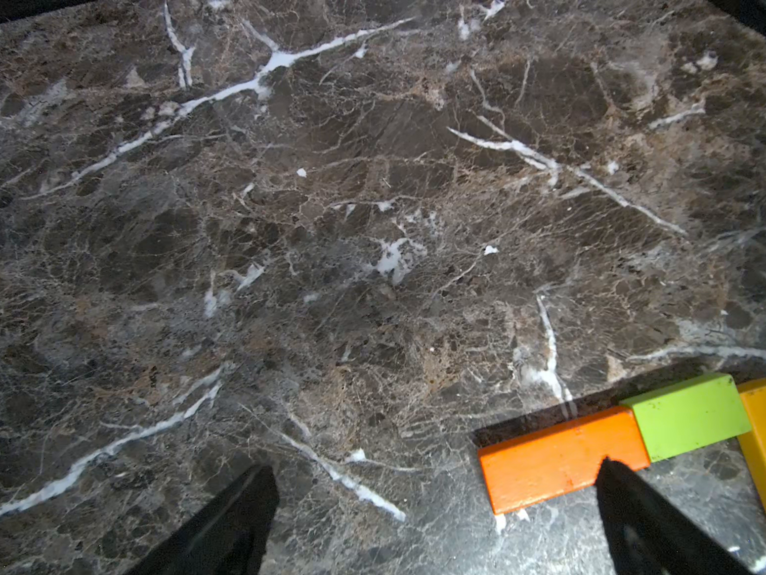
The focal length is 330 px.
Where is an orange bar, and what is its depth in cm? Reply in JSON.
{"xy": [543, 464], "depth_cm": 18.0}
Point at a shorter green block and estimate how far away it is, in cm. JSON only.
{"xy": [688, 415], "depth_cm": 18.3}
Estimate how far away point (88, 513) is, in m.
0.189
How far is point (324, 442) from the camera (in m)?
0.195
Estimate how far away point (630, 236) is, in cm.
21.7
